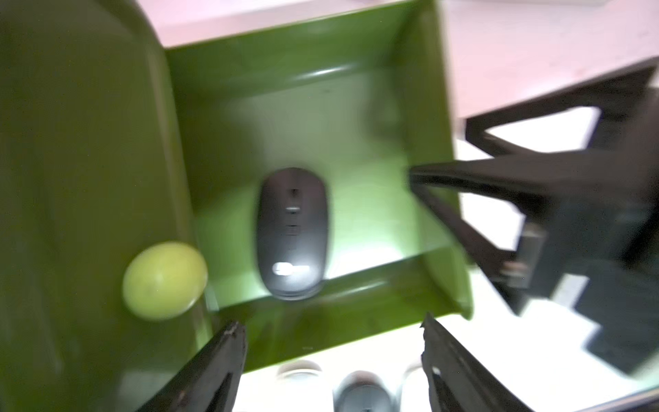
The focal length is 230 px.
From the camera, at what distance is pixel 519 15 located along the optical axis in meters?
0.191

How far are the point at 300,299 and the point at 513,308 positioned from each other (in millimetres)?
148

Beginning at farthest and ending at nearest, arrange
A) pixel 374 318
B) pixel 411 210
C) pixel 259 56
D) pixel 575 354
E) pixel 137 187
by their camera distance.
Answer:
pixel 575 354 > pixel 411 210 > pixel 374 318 > pixel 259 56 > pixel 137 187

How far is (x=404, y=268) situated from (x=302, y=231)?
100mm

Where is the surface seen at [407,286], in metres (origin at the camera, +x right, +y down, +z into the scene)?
(0.068, 0.068, 0.201)

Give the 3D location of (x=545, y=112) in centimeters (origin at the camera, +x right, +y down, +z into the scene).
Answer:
(12.1, -4.8, 13.0)

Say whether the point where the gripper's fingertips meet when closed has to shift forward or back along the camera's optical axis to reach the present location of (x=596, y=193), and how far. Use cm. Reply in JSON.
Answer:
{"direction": "back", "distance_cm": 2.8}

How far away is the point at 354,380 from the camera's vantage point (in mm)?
222

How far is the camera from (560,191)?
72 millimetres

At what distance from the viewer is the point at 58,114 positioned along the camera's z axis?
0.076m

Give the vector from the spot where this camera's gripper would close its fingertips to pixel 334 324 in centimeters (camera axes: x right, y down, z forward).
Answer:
(0.3, 3.9, 8.7)

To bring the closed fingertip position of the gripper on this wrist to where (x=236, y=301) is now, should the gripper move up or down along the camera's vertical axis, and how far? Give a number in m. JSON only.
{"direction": "down", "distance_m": 0.029}

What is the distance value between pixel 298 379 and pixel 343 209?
0.513ft

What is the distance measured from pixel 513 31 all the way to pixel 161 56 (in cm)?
25.9

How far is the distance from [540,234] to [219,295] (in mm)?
217

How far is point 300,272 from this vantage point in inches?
7.30

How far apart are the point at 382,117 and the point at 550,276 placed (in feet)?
0.484

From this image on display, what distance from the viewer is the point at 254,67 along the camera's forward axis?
6.39 inches

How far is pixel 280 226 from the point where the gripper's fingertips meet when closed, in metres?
0.101

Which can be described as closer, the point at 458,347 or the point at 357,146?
the point at 458,347

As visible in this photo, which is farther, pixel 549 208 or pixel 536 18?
pixel 536 18

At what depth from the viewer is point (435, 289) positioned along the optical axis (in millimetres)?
193

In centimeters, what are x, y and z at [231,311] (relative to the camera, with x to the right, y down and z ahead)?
(-8.4, 8.7, 19.7)

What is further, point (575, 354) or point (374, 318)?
point (575, 354)

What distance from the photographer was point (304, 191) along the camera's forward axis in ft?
0.611

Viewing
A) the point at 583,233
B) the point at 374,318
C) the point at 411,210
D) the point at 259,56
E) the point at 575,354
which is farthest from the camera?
the point at 575,354

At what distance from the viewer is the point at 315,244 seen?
187 mm
